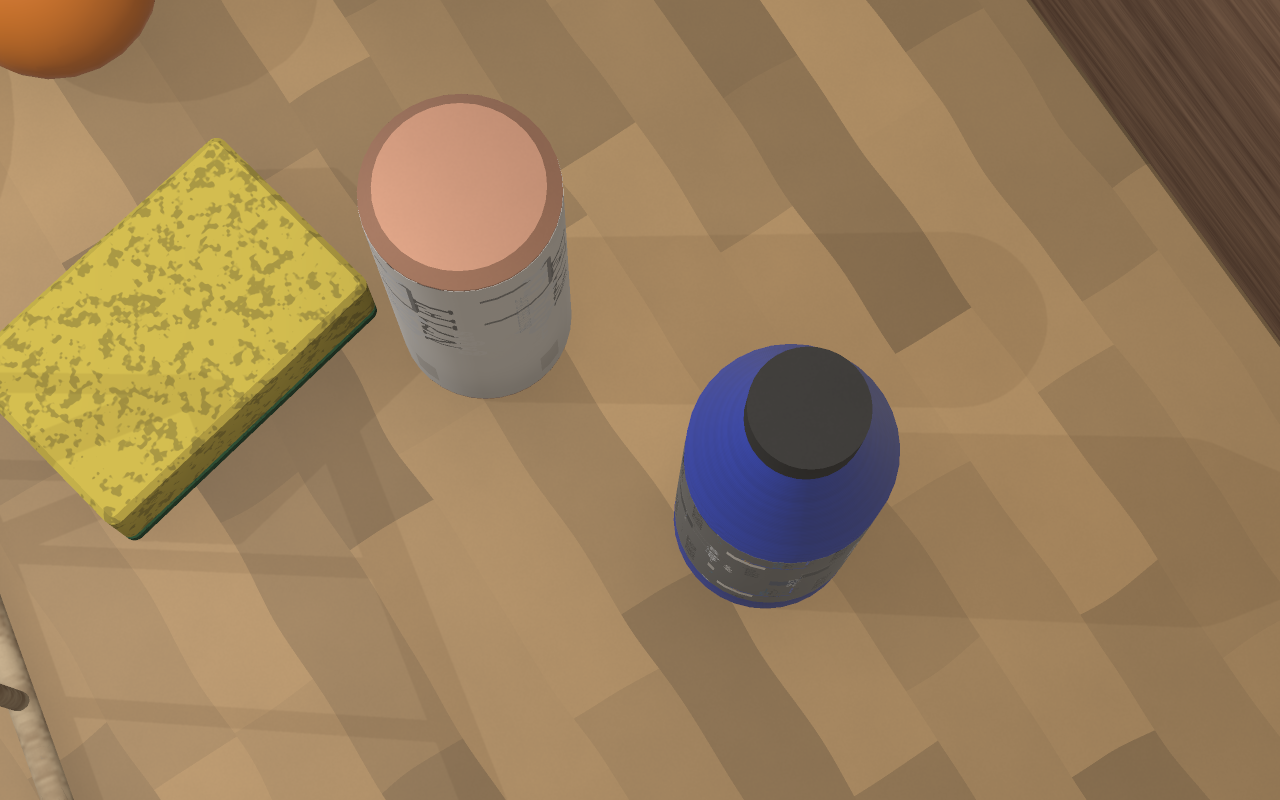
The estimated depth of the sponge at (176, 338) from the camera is 657 mm.
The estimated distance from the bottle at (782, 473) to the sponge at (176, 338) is 216 mm.
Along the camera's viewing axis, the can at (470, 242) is 559 mm out.
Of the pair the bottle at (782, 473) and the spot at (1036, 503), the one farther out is the spot at (1036, 503).
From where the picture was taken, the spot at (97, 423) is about 651 mm away.
